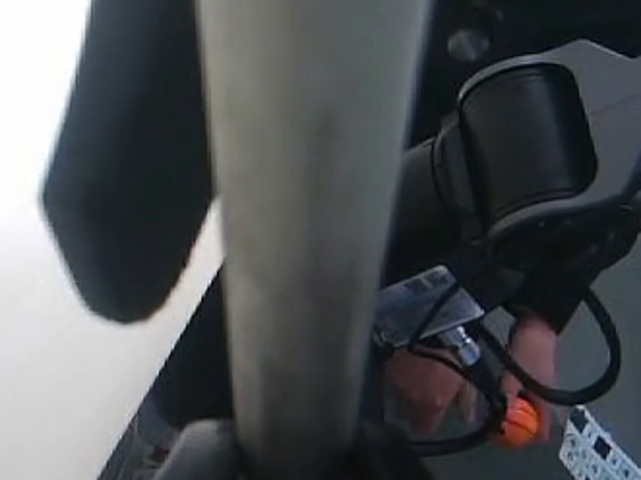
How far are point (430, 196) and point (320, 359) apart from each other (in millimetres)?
386

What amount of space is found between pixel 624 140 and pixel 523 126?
44 millimetres

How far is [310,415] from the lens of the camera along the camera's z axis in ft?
0.30

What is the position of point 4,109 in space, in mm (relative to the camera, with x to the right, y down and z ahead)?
(-143, -59, 428)

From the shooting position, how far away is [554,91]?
0.42 metres

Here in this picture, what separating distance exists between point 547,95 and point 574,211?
53 millimetres

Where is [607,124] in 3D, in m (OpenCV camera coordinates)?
(0.120, -0.048, 0.406)

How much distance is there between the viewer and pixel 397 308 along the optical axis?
516 millimetres

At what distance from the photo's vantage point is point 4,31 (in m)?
0.45

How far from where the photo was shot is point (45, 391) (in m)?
0.39

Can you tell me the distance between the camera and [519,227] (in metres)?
0.43

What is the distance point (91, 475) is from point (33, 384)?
44 mm

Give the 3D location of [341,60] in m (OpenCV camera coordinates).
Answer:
(0.001, -0.011, 0.059)

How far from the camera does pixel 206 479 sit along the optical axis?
0.10 m

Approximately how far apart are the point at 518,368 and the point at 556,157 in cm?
17.9

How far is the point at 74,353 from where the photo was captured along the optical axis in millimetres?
404

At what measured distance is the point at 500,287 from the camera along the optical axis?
0.50 meters
